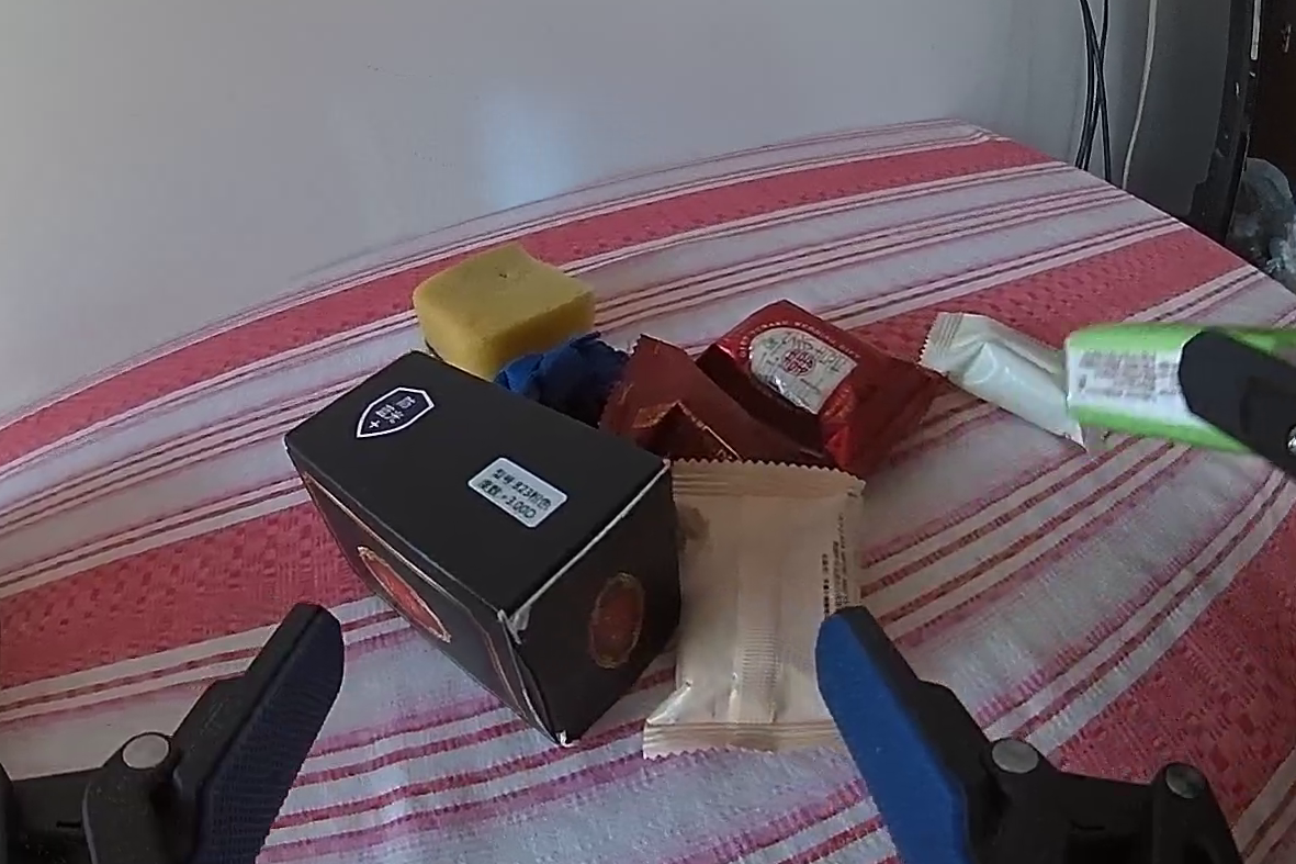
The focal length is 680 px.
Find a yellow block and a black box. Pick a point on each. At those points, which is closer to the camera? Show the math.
Yellow block: at (498, 309), depth ≈ 24.2 cm
Black box: at (483, 505), depth ≈ 12.9 cm
Depths: 12.9 < 24.2
Closer: black box
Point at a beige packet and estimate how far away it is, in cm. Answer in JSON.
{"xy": [756, 615], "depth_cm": 13.9}
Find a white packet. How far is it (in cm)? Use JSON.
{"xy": [996, 362], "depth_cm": 18.8}
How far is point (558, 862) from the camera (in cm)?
12.2
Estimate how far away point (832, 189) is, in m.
0.355
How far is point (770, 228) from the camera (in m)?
0.325
